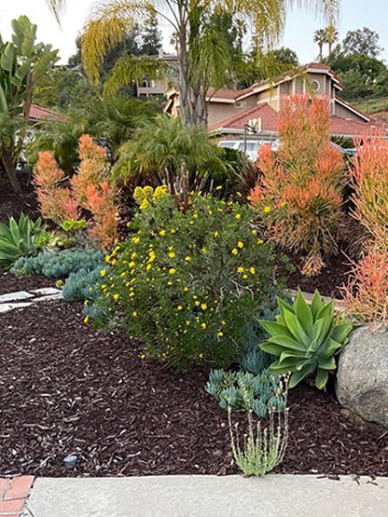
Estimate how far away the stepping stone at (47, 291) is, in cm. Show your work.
Opposite edges: (33, 292), (61, 291)
Real size ≈ 29.8 cm
Size in the image = √((61 − 33)² + (292 − 291)²) = 28 px
Focal length ≈ 590 px
Depth = focal length × real size ÷ size in the image = 590 × 29.8 ÷ 28 = 627.9 cm
